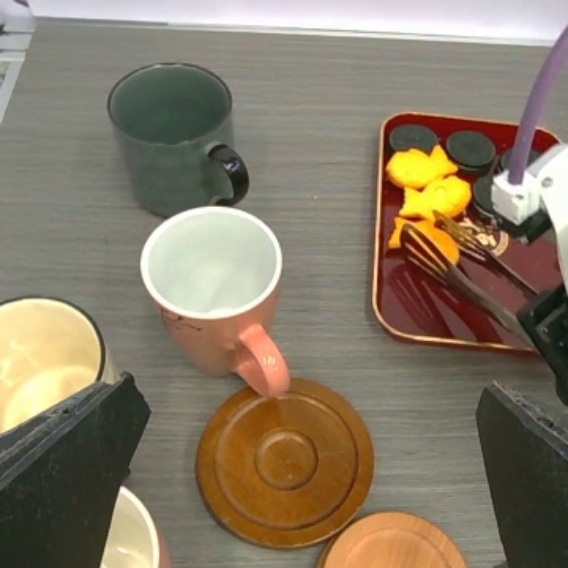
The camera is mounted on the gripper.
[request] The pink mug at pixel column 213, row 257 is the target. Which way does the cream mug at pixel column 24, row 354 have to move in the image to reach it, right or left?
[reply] right
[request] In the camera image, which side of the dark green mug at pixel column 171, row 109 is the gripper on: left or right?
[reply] right
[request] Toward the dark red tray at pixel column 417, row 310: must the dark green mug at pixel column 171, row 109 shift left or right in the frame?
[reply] right
